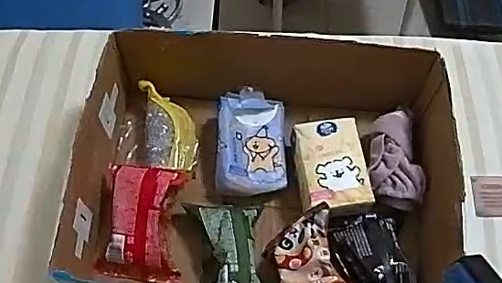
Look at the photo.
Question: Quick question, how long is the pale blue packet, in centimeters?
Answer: 10.8 cm

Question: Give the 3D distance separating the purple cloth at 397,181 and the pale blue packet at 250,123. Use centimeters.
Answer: 16.0 cm

